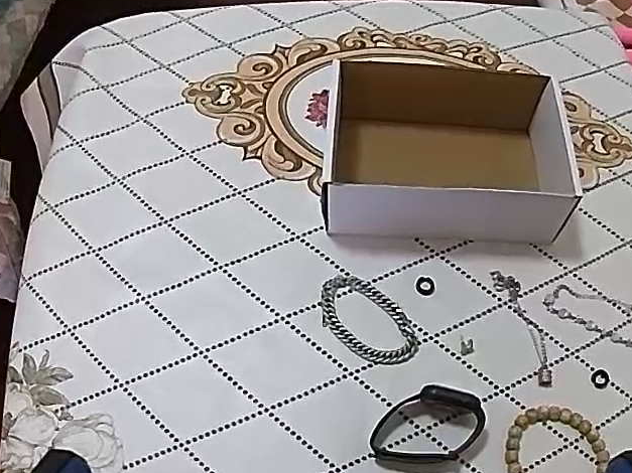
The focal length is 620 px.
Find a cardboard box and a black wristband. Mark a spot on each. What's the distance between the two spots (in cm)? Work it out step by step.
Cardboard box: pixel (431, 151), depth ~ 51.4 cm
Black wristband: pixel (443, 397), depth ~ 39.2 cm
Offset across the image ~ 18.4 cm
Depth offset = 51.4 - 39.2 = 12.2 cm
Straight-line distance = sqrt(offset across the image**2 + depth offset**2) = sqrt(18.4**2 + 12.2**2) = 22.1 cm
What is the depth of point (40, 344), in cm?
43.3
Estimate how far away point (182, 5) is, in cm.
124.6
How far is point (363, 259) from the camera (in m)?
0.471
